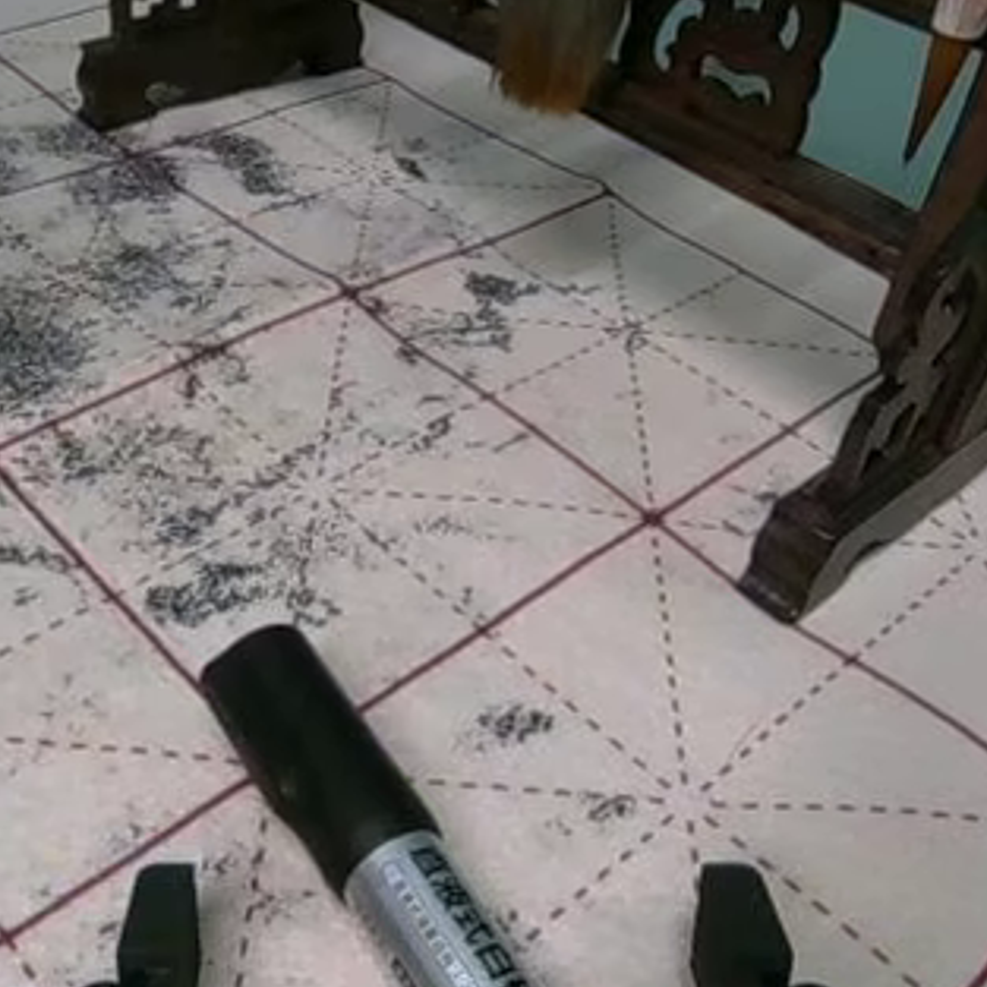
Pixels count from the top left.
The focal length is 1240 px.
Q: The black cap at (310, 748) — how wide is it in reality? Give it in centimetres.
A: 1.9
